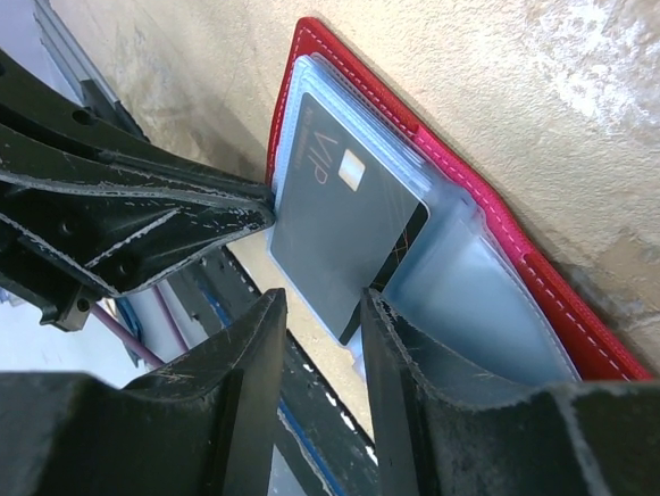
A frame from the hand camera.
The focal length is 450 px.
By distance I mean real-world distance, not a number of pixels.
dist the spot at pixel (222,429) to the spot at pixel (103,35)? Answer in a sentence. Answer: The actual distance between the spot at pixel (222,429) and the spot at pixel (103,35) is close to 36.4 cm.
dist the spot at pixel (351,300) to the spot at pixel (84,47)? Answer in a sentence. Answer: The actual distance between the spot at pixel (351,300) and the spot at pixel (84,47) is close to 38.6 cm.
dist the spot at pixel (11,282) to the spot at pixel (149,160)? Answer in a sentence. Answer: The actual distance between the spot at pixel (11,282) and the spot at pixel (149,160) is close to 7.2 cm.
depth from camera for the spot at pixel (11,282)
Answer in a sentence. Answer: The range from the camera to the spot at pixel (11,282) is 17.1 cm.
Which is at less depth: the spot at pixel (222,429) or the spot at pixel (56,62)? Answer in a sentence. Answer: Comparing how far the spot at pixel (222,429) and the spot at pixel (56,62) are from the camera, the nearer is the spot at pixel (222,429).
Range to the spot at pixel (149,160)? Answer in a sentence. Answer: The scene depth at the spot at pixel (149,160) is 16.8 cm.
